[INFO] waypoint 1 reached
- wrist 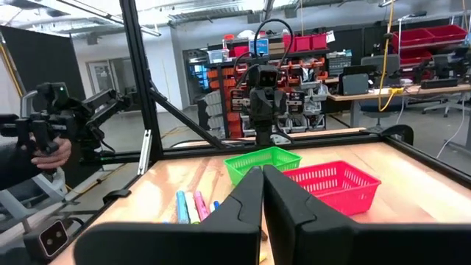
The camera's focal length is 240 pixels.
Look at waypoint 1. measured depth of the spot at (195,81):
4.6 m.
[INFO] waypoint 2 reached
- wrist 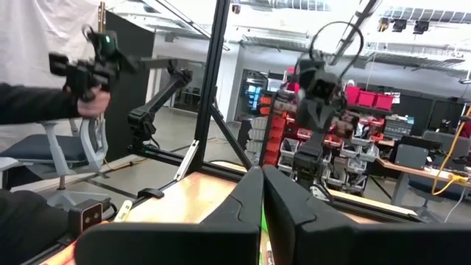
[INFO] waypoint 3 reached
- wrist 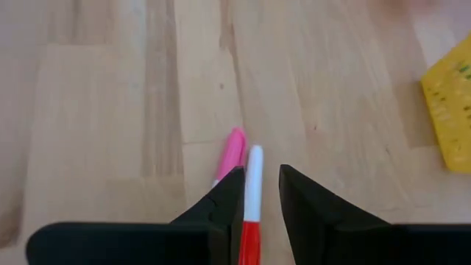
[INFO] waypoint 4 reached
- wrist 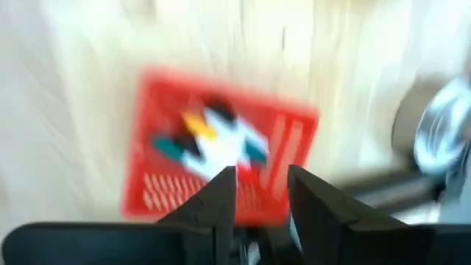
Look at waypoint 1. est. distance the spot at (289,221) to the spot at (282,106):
0.5 m.
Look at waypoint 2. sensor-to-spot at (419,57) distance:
3.6 m.
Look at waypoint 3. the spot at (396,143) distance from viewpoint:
0.2 m.
